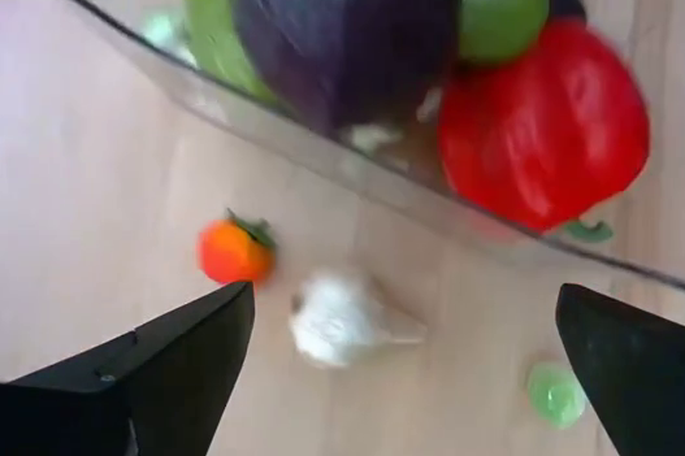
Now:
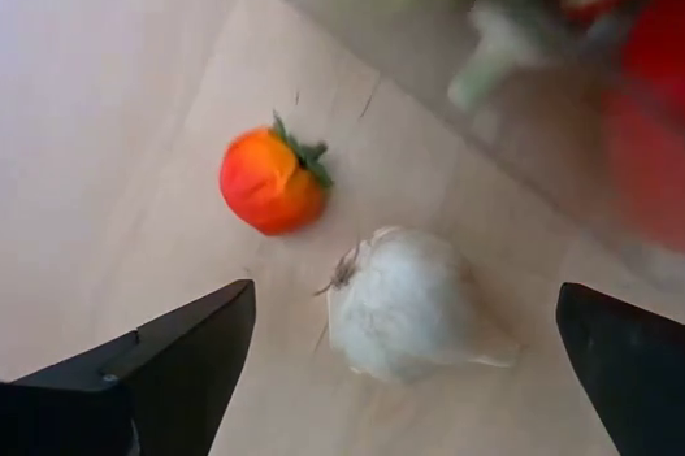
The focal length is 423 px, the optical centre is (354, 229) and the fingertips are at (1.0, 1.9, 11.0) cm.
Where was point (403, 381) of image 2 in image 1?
[349, 363]
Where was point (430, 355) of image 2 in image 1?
[363, 342]
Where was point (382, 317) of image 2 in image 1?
[327, 325]
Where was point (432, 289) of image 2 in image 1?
[356, 299]
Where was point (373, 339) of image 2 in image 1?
[325, 340]
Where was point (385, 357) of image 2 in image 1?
[334, 350]
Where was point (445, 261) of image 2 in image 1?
[361, 280]
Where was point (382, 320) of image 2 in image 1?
[328, 326]
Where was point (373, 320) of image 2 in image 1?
[322, 328]
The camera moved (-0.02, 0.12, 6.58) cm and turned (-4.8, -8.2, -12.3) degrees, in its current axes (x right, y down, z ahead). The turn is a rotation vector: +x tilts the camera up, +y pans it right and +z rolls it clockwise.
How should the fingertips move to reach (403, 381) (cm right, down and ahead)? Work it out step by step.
Same point in image 1: (349, 363)
Lens distortion: small
With the camera's turn undone = (349, 363) rotated by (4.8, 8.2, 12.3) degrees = (385, 328)
Shift in y = 328 - 381 = -53 px
Pixels from centre = 328 - 229 = 99 px
Depth = (focal length * move down - pixels from centre * move ahead) / shift = (423 * 0.12 - 99 * 6.58) / (-53) = (50.76 - 651.42) / (-53) = -600.66 / (-53) = 11.3 cm
Right of the camera = (x - centre x) * depth / focal length = (403 - 354) * 11.3 / 423 = 1.3 cm
Down from the camera = (y - centre y) * depth / focal length = (381 - 229) * 11.3 / 423 = 4.1 cm
From the fingertips = (right, down, depth) - fingertips = (1.3, 4.1, 11.3) - (1.0, 1.9, 11.0) = (0.3, 2.2, 0.3) cm
Would closing now pinch that exact spot? no
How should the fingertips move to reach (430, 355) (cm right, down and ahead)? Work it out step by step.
Same point in image 1: (363, 342)
Lens distortion: small
With the camera's turn undone = (363, 342) rotated by (4.8, 8.2, 12.3) degrees = (403, 312)
Shift in y = 312 - 355 = -43 px
Pixels from centre = 312 - 229 = 83 px
Depth = (focal length * move down - pixels from centre * move ahead) / shift = (423 * 0.12 - 83 * 6.58) / (-43) = (50.76 - 546.14) / (-43) = -495.38 / (-43) = 11.5 cm
Right of the camera = (x - centre x) * depth / focal length = (430 - 354) * 11.5 / 423 = 2.1 cm
Down from the camera = (y - centre y) * depth / focal length = (355 - 229) * 11.5 / 423 = 3.4 cm
From the fingertips = (right, down, depth) - fingertips = (2.1, 3.4, 11.5) - (1.0, 1.9, 11.0) = (1.1, 1.5, 0.5) cm
Would closing now pinch that exact spot? maybe
